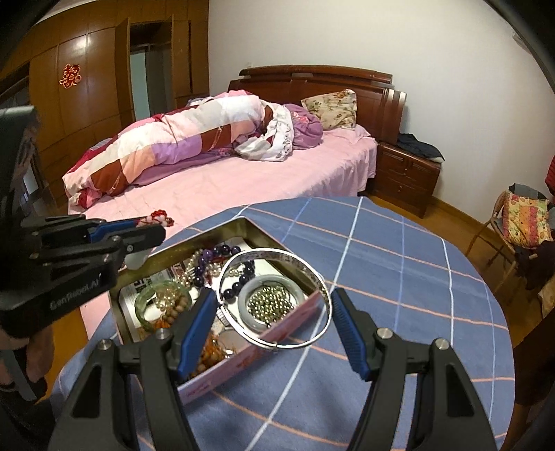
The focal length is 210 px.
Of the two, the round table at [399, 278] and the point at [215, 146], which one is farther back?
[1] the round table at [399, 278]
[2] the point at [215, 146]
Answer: [2]
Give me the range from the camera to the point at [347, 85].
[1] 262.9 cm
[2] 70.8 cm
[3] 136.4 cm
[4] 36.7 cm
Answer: [3]
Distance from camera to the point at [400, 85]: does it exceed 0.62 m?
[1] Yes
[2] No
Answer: [1]
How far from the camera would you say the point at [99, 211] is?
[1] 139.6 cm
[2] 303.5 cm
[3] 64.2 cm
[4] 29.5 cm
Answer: [3]
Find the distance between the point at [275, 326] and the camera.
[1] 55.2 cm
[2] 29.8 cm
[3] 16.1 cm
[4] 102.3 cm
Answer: [3]
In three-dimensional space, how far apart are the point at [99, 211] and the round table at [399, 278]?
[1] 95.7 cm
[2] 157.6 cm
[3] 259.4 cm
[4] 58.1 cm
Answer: [1]
